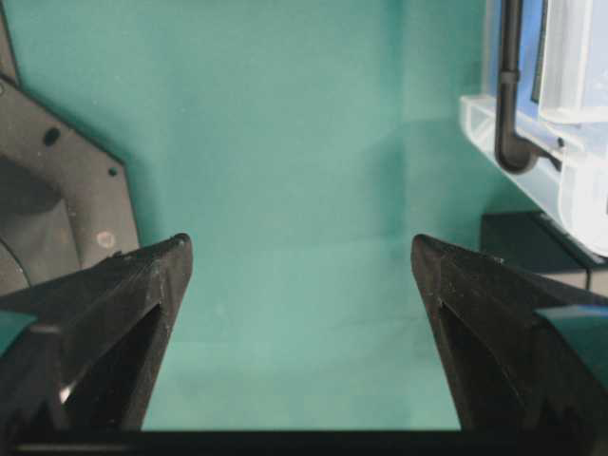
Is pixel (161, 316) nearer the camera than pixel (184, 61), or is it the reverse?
Pixel (161, 316).
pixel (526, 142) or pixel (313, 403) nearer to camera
Pixel (526, 142).
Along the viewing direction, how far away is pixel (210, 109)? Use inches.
Around 14.7 in.
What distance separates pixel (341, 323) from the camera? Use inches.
Around 17.2 in.
